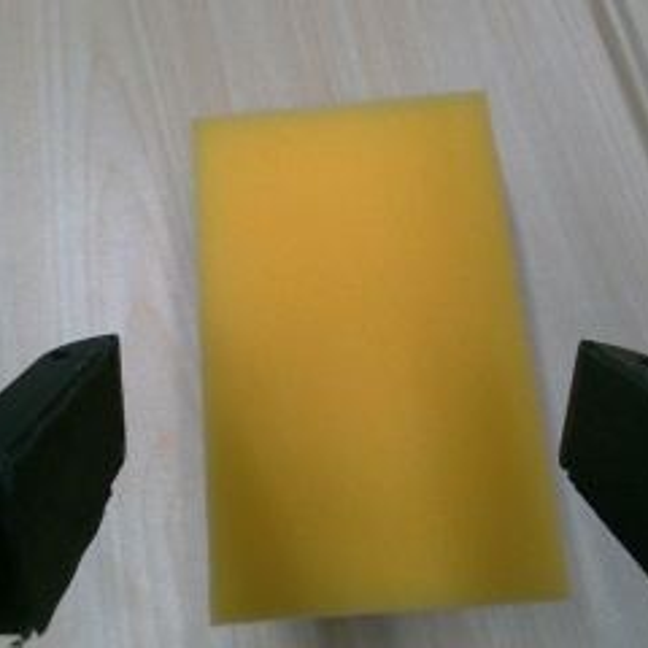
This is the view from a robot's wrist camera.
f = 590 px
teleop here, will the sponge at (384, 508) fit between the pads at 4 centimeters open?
no

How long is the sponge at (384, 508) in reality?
Somewhere around 10.7 centimeters.

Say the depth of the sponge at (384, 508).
11.4 centimeters, roughly.

